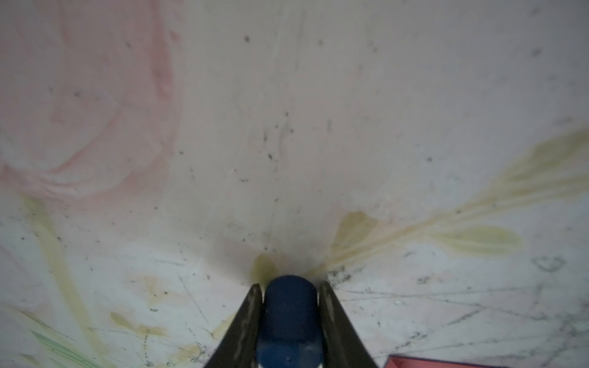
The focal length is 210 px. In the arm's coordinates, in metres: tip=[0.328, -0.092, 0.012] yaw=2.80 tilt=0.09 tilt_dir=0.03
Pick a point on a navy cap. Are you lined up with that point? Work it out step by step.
Navy cap: pixel (290, 312)
Going straight down, the gripper lands at: (290, 295)
Offset right in the image ≈ 0.001 m
Offset up in the image ≈ 0.010 m (as if seen from straight overhead; perspective puts the point's pixel below the landing spot)
Image right, in the arm's axes = (cos(yaw), sin(yaw)) = (cos(2.80), sin(2.80)) = (-0.942, 0.335)
Image up, in the arm's axes = (-sin(yaw), cos(yaw)) = (-0.335, -0.942)
Move = offset right × image right + offset up × image up = 0.001 × (-0.942, 0.335) + 0.010 × (-0.335, -0.942) = (-0.004, -0.009) m
Goal = tip + move = (0.328, -0.092) + (-0.004, -0.009) = (0.324, -0.101) m
Distance to move = √((-0.004)² + (-0.009)²) = 0.010 m
Lined up (within 0.02 m)? 0.010 < 0.02, so yes
